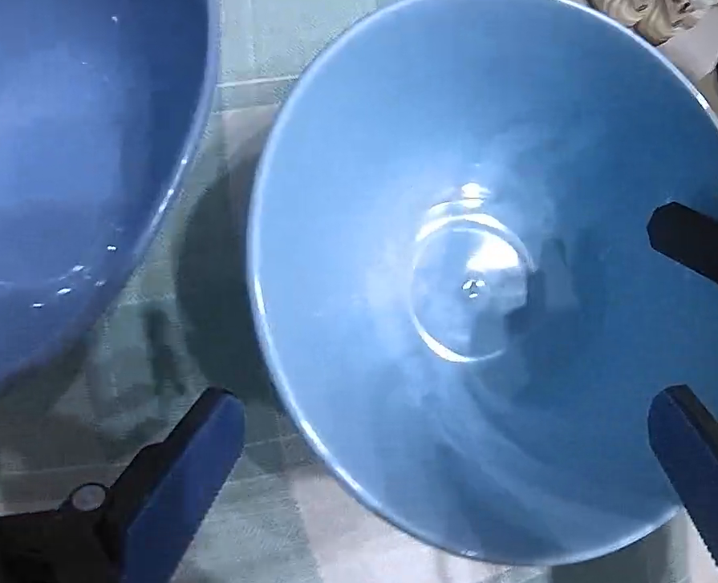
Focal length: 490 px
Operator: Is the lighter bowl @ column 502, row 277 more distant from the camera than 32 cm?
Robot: No
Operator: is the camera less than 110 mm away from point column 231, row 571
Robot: No
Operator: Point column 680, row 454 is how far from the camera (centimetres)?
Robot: It's roughly 8.3 cm from the lens.
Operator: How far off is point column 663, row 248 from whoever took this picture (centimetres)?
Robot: 15.0 cm or so.
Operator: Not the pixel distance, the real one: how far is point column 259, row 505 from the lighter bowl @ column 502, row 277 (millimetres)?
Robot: My estimate is 135 mm.
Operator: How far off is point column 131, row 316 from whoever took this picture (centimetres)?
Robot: About 18.4 cm from the camera.
